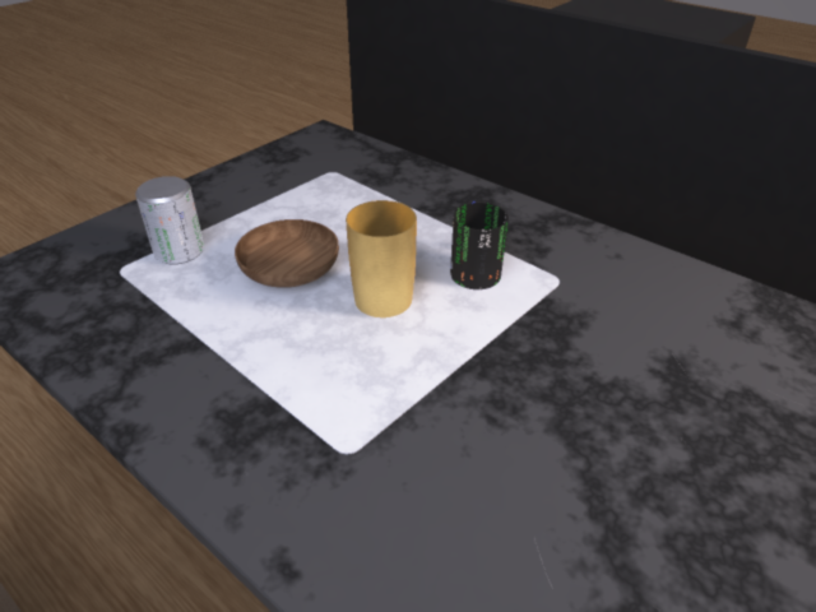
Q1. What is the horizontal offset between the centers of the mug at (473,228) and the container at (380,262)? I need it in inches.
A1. About 5.7 in

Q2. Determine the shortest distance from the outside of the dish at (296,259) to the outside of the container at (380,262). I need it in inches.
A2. About 1.8 in

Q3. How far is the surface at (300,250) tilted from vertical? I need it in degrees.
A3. About 90 degrees

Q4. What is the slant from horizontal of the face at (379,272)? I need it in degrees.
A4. About 89 degrees

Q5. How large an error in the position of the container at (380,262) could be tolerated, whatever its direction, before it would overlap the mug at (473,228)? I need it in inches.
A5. About 2.5 in

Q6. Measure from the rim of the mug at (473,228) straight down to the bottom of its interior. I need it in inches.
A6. About 3.6 in

